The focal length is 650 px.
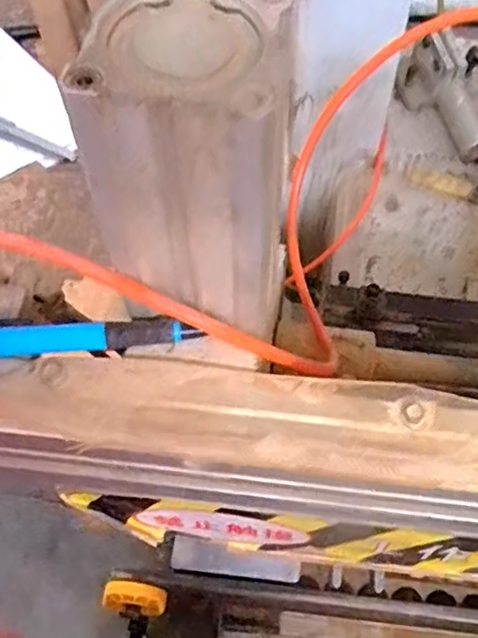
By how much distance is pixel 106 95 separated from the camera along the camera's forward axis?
0.683 ft

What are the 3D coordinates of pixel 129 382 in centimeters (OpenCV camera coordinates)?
(-4.8, 2.8, 28.5)

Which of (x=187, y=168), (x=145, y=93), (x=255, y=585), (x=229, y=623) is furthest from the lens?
(x=229, y=623)

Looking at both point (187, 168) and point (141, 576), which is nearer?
point (187, 168)

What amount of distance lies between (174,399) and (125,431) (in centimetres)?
2.5

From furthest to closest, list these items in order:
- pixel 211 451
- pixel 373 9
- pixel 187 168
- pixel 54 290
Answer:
pixel 373 9 > pixel 54 290 > pixel 211 451 > pixel 187 168

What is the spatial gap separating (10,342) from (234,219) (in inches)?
4.59

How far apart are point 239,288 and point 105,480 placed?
0.13 meters

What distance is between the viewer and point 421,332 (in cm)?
54.3

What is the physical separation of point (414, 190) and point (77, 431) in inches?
26.56

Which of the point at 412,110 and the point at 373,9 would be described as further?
the point at 412,110

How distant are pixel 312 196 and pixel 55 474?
2.210ft

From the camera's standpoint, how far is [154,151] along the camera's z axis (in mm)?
225

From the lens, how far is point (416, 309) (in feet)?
1.81

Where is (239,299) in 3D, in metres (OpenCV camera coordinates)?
(0.000, -0.008, 0.279)

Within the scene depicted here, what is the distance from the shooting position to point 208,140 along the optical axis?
0.705 feet

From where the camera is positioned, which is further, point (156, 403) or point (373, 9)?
point (373, 9)

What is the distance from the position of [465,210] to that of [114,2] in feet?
2.22

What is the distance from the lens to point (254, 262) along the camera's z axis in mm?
261

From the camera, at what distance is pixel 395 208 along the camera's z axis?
0.83 meters

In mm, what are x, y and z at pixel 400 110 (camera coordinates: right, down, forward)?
(220, -278, 899)

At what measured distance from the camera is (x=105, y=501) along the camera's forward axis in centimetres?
35.5

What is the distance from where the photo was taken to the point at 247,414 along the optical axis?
0.906 feet
